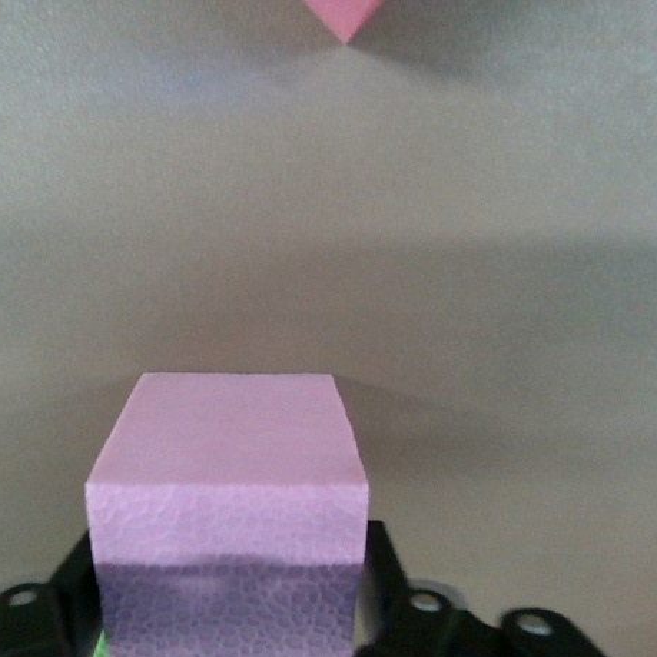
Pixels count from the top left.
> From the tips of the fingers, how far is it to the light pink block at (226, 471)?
Looks like 5.6 centimeters.
